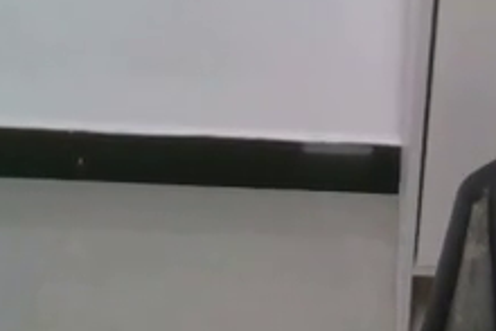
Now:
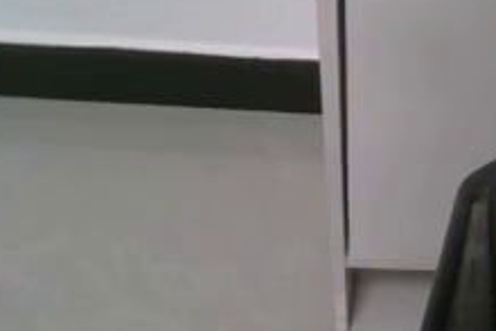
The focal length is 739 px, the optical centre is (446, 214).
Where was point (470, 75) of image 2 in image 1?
out of view
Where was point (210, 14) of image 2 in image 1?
[290, 106]
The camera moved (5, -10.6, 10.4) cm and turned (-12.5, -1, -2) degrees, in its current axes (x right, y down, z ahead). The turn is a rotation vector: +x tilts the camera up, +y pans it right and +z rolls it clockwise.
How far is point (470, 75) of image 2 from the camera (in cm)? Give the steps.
Same point in image 1: out of view, so can't triangulate
Depth ≈ 32.1 cm
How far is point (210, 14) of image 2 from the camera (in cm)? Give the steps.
Same point in image 1: (290, 106)
Lens distortion: small
Without the rotation = (290, 106) rotated by (12.5, 1, 2) degrees = (302, -72)
Parallax in x = 302 - 210 = 92 px
Pixels from centre = 302 - 446 = -144 px
Depth = (focal length × move right - pixels from centre × move ahead) / parallax = (739 × 5 - (-144) × 10.4) / 92 = (3695 - (-1497.6)) / 92 = 5192.6 / 92 = 56.4 cm
